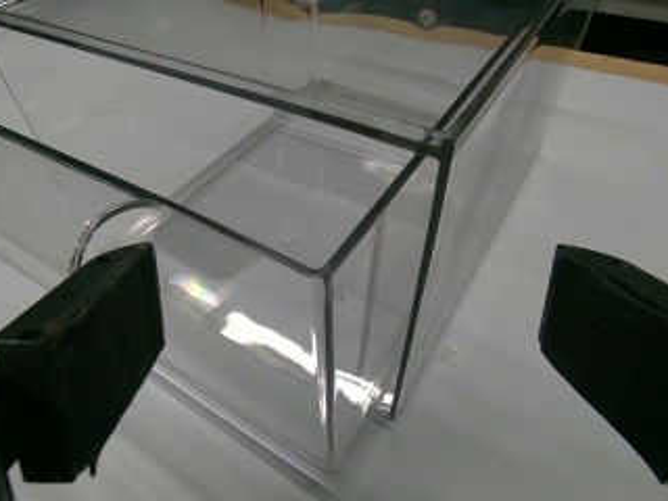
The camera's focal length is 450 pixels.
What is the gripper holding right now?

The gripper is not holding anything.

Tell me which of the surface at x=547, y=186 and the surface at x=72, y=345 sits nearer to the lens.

the surface at x=72, y=345

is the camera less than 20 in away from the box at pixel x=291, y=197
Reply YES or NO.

YES

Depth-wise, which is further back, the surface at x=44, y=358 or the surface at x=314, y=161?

It would be the surface at x=314, y=161.

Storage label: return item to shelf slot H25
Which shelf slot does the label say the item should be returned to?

The item should be returned to shelf slot H25.

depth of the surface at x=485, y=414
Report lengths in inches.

Depth: 6.4 in.

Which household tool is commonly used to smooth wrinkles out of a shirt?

A clothes iron is commonly used to smooth wrinkles out of a shirt.

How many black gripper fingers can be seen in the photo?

Two black gripper fingers can be seen.

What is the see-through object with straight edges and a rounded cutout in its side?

It is a clear plastic container, like an open box or drawer.

